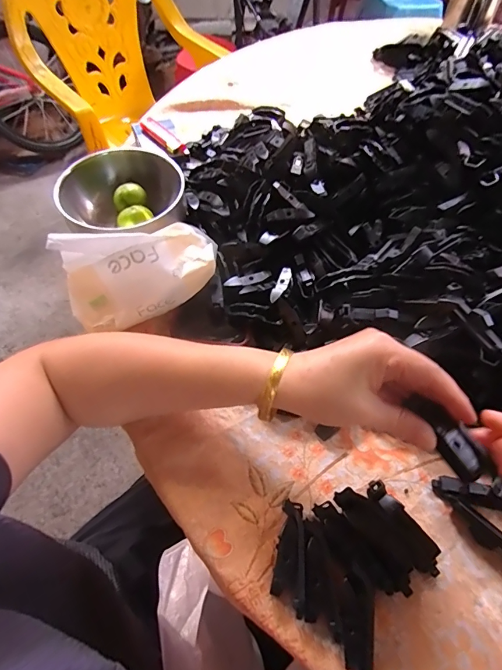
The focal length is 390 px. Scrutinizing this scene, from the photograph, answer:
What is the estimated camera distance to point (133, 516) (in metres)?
0.525

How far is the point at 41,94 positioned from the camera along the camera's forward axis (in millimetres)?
1514

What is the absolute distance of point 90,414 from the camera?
1.035 ft

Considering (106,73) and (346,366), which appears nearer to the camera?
(346,366)

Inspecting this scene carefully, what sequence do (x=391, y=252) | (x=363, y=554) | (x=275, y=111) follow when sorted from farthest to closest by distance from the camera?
(x=275, y=111) → (x=391, y=252) → (x=363, y=554)

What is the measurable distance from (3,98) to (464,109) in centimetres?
162.2

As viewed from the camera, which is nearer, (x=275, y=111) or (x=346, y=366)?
(x=346, y=366)

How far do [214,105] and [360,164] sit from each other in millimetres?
299

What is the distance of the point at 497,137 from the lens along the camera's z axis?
415mm

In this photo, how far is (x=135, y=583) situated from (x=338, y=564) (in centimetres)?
29.0

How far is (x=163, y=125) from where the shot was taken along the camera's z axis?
0.532 metres

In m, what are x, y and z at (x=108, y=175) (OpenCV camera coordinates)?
(-0.159, -0.178, 0.441)

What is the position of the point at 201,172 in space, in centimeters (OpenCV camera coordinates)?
(-5.9, -19.4, 47.2)

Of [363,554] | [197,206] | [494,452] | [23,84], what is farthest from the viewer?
[23,84]

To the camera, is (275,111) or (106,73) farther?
(106,73)

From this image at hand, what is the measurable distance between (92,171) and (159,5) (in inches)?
42.78

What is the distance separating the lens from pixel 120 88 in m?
1.275

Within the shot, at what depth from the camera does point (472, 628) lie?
27.2cm

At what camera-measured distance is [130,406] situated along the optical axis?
0.310m

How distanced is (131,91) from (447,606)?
152.7cm

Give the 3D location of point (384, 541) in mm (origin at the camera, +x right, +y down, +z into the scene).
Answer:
(93, 144, 266)

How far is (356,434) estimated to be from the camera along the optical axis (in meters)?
0.342

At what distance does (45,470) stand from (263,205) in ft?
3.162
